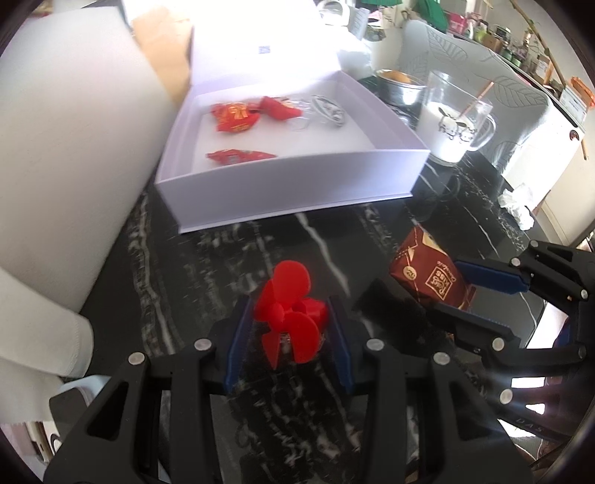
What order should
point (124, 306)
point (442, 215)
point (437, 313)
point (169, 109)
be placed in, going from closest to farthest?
point (437, 313), point (124, 306), point (442, 215), point (169, 109)

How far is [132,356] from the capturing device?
0.06 meters

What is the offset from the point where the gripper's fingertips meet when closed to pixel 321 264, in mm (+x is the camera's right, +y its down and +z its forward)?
(25, -16, 40)

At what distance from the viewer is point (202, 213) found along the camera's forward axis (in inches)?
6.86

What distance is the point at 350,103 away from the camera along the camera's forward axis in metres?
0.28

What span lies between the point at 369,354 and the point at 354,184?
0.14m

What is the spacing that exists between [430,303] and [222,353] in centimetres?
11.4

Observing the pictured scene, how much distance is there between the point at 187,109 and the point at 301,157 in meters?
0.18

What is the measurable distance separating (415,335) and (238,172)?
0.17m

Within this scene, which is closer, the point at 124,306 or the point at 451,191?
the point at 124,306

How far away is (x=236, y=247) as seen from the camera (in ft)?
0.59

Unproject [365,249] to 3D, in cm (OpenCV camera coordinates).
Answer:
(6.2, 0.8, 17.7)

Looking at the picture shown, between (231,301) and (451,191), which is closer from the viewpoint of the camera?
(231,301)

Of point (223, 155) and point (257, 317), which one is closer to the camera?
point (257, 317)

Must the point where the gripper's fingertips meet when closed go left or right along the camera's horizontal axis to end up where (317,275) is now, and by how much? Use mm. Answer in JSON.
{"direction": "right", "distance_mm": 21}

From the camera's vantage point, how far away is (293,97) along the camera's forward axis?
0.31 meters

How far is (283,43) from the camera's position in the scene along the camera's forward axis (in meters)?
0.26

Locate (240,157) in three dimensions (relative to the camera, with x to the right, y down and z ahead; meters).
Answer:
(-0.048, -0.080, 0.209)

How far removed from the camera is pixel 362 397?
118 millimetres

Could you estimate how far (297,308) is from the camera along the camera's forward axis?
0.10m

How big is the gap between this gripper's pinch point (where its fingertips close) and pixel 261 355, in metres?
0.04

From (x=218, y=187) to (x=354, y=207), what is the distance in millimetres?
119

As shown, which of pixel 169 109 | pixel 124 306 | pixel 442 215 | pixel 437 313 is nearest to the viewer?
pixel 437 313

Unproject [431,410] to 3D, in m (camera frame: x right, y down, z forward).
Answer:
(0.045, 0.054, 0.046)

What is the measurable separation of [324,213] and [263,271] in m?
0.07

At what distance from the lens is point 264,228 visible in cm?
18.8

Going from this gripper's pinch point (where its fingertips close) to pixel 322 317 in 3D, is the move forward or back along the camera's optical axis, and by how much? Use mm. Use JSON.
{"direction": "back", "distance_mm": 26}
